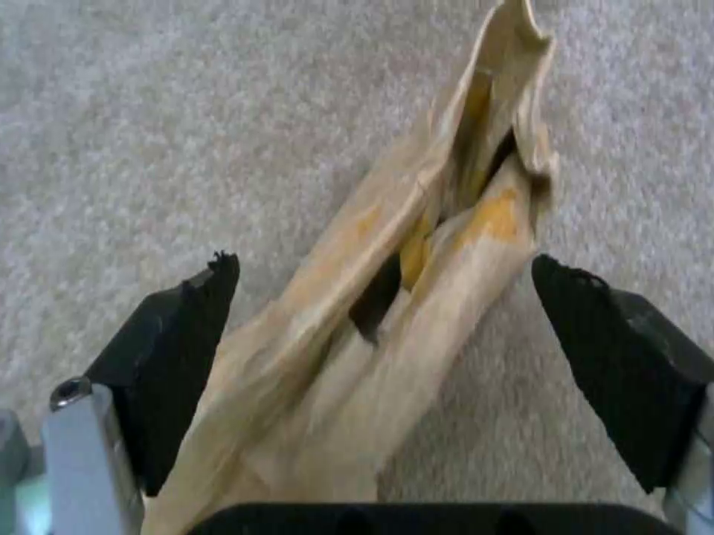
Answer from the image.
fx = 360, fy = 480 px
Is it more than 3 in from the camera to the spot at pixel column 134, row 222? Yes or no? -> Yes.
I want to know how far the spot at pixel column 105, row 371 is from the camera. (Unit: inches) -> Approx. 2.8 in.
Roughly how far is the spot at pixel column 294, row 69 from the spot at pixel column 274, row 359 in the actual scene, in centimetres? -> Approx. 11.5 cm.
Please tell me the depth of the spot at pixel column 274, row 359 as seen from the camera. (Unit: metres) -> Approx. 0.117 m.
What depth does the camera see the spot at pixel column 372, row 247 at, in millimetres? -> Approx. 117 mm.
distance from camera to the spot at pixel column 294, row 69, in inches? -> Approx. 7.1 in.
